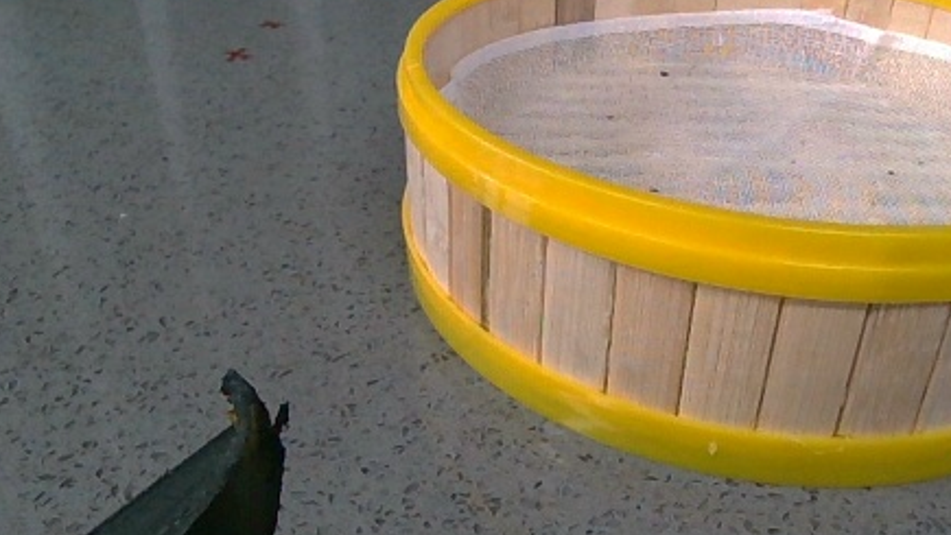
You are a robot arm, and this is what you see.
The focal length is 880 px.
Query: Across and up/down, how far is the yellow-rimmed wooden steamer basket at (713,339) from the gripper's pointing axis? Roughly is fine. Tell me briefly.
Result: Go 2 cm right and 4 cm down.
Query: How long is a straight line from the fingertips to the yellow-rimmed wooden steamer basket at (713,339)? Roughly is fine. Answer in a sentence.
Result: From the fingertips, the distance to the yellow-rimmed wooden steamer basket at (713,339) comes to 9 cm.
